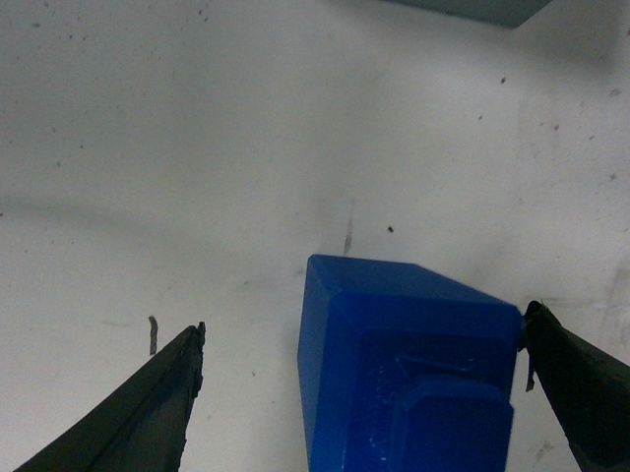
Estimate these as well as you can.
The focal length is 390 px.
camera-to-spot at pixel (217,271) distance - 14.9 cm
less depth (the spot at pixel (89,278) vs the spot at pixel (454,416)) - the spot at pixel (454,416)
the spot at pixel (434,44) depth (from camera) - 15.1 cm
